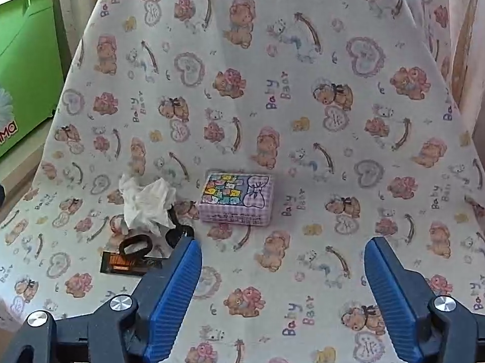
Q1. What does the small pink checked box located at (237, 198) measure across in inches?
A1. ~2.8 in

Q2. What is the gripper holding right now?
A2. Nothing, it's empty

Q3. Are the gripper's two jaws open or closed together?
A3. The gripper's jaws are open, with a wide gap between them.

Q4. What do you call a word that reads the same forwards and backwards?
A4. A palindrome

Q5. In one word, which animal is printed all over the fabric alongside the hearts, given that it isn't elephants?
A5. Bears

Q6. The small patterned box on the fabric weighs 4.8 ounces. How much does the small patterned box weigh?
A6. The small patterned box weighs 4.8 ounces.

